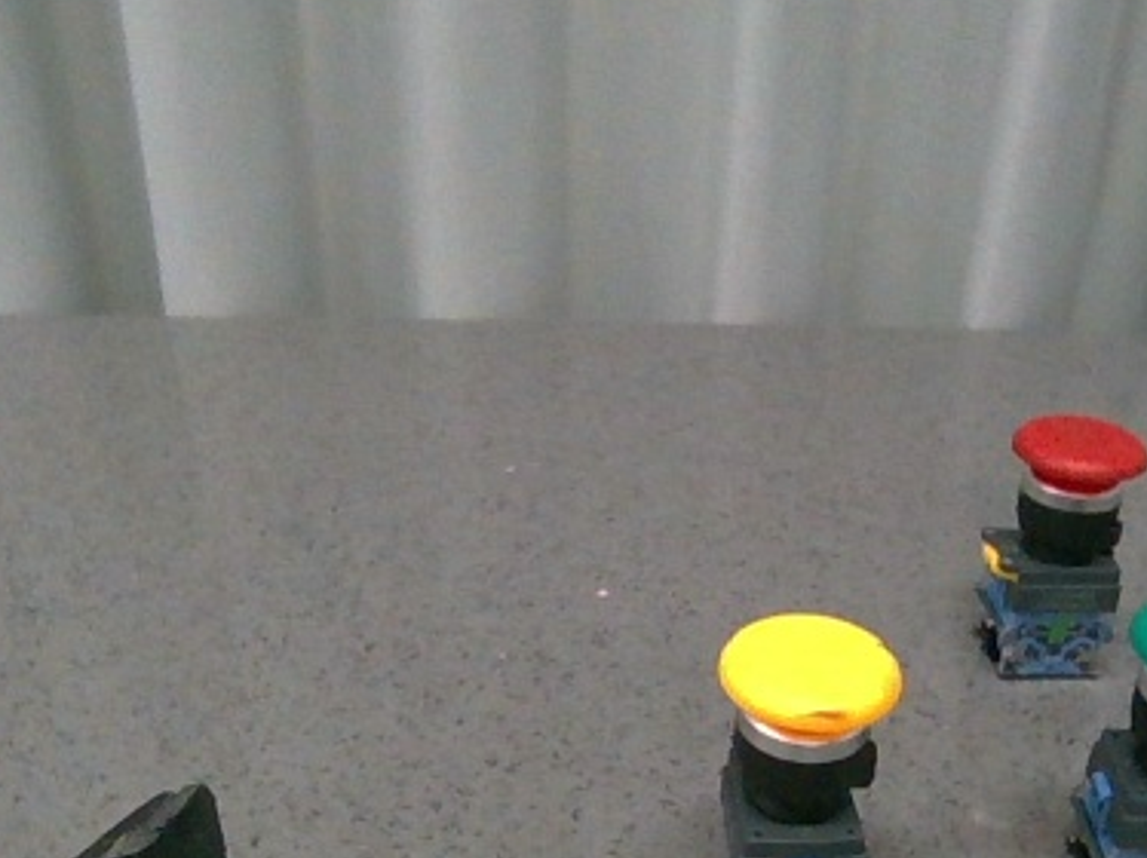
Sweeping a vertical line from the image's left edge toward its right, would it reach the yellow button at (801, 675) before the red button at (1074, 455)?
Answer: yes
Would turning the camera left reduce the error in centring the red button at (1074, 455)?
Answer: no
To bring the yellow button at (801, 675) to the middle of the view, should the image content be dragged left or right?
Answer: left
